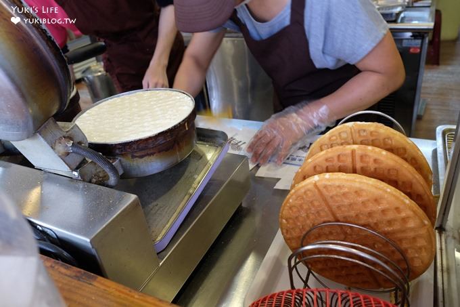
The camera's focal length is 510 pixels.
Give me the range from the camera to pixel (x=10, y=233). Measure in mm. Format: JSON Answer: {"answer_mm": 395}
Please tell me whether the transparent plastic glove @ (x=287, y=132) or the cooked round waffle @ (x=363, y=213) is farther from the camera. Format: JSON Answer: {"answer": "transparent plastic glove"}
Check whether the distance from the camera to pixel (x=310, y=18) is below 460 mm. Format: JSON Answer: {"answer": false}
In the actual world, the transparent plastic glove @ (x=287, y=132) is how far from the cooked round waffle @ (x=363, y=213)? Measure in mm. Format: JSON Answer: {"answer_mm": 417}
Camera distance of pixel (x=110, y=213)? Measure in mm. Format: JSON Answer: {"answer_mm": 581}
